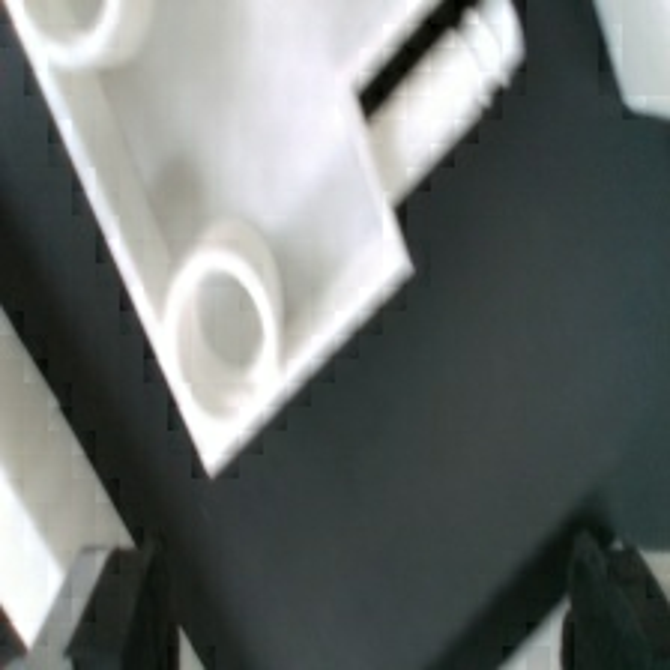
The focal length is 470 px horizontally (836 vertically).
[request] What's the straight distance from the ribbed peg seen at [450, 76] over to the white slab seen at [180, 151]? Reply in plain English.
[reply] The real-world distance between the ribbed peg seen at [450, 76] and the white slab seen at [180, 151] is approximately 0.085 meters.
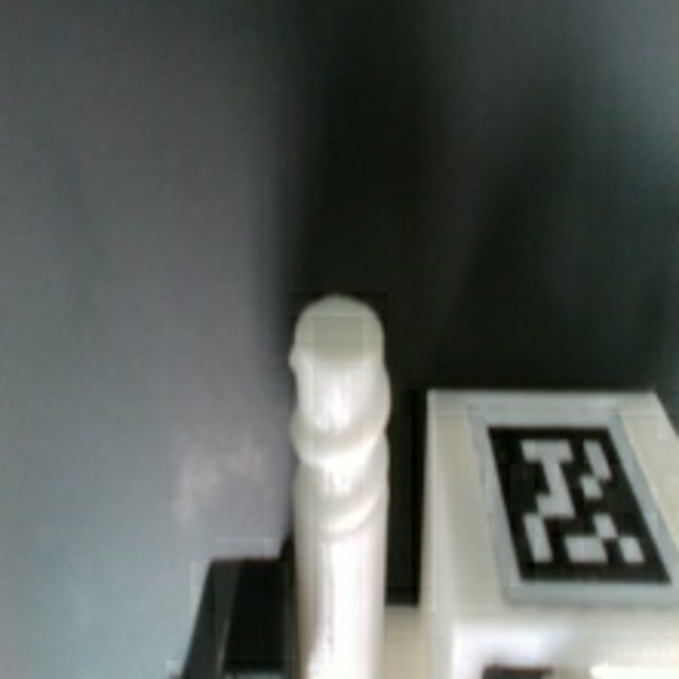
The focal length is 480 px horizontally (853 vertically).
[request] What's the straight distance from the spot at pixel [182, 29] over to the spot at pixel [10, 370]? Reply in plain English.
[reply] The real-world distance between the spot at pixel [182, 29] and the spot at pixel [10, 370] is approximately 0.053 meters.
